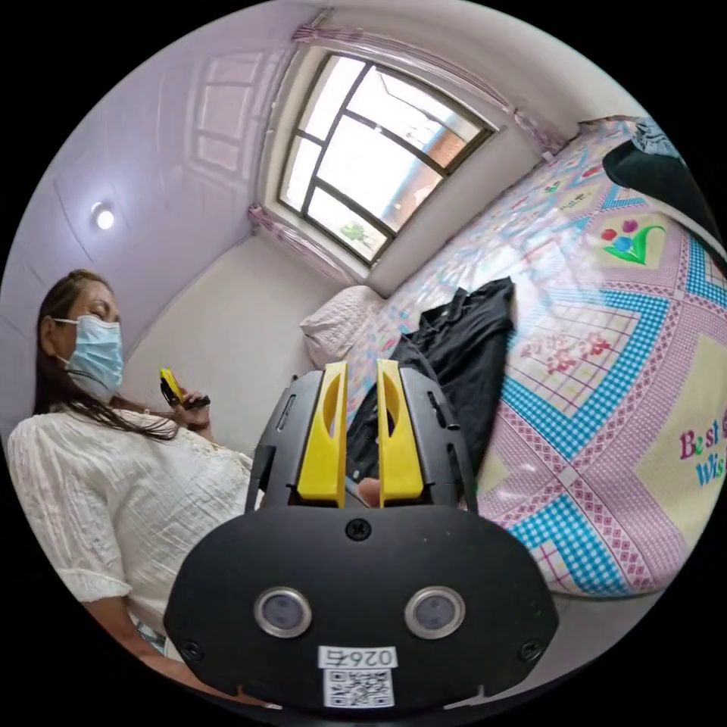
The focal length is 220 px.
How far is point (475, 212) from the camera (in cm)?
150.6
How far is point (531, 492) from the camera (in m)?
0.193
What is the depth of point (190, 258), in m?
2.059
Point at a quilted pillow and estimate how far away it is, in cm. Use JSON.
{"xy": [332, 332], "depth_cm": 248.1}
